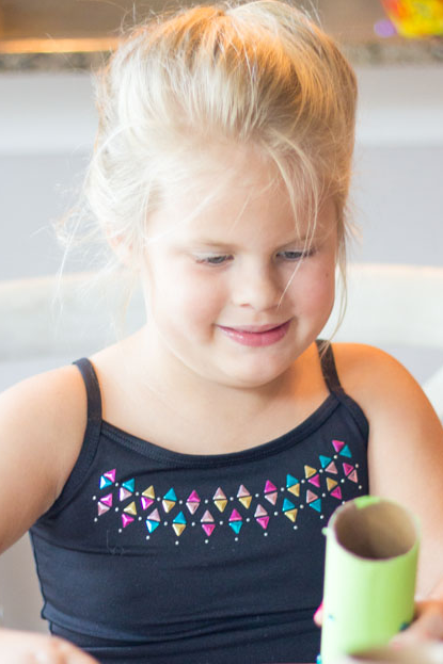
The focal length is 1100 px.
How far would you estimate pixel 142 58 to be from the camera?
3.21 ft

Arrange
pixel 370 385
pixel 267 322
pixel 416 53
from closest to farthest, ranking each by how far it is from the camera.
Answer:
1. pixel 267 322
2. pixel 370 385
3. pixel 416 53

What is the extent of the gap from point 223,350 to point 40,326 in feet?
0.85

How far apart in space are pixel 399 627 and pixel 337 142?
1.68 feet

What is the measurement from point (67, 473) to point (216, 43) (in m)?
0.40

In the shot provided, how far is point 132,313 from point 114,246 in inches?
5.8

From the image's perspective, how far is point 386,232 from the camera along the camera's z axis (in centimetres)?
179

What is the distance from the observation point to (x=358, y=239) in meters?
1.12

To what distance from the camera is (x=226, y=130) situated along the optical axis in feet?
3.04

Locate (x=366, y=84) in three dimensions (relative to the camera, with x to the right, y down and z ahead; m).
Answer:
(0.22, -0.37, 1.69)

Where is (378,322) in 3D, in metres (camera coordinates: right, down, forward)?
(0.16, -0.01, 1.15)

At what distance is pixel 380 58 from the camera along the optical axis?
1.60 meters

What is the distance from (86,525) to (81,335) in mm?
223

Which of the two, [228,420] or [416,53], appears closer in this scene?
[228,420]

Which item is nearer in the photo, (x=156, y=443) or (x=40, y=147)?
(x=156, y=443)

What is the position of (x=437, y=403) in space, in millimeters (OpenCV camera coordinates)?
(228, 76, 1165)

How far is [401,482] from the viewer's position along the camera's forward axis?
39.9 inches

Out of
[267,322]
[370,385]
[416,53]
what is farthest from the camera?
[416,53]

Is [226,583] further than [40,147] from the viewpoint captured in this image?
No

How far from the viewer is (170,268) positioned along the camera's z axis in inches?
36.9

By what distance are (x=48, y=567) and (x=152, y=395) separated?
194 mm

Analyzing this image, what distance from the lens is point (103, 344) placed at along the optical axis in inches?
49.1

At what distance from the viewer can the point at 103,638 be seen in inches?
39.9
